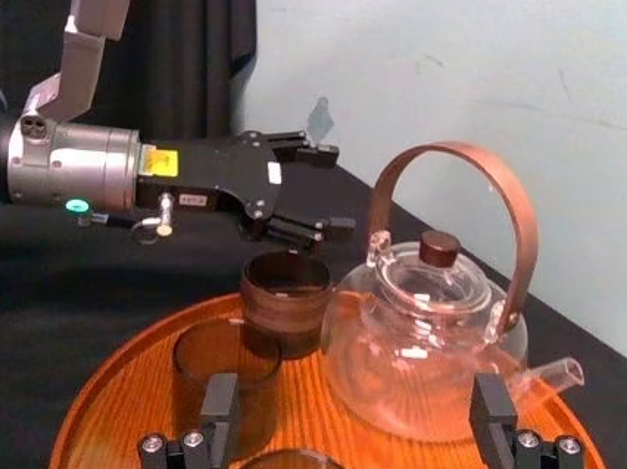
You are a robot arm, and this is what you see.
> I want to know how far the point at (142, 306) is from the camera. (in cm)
49.8 cm
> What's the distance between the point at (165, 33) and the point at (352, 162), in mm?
453 mm
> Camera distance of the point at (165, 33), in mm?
1044 mm
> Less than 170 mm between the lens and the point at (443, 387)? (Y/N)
N
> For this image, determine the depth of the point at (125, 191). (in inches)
15.2 in
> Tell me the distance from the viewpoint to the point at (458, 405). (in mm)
362 mm
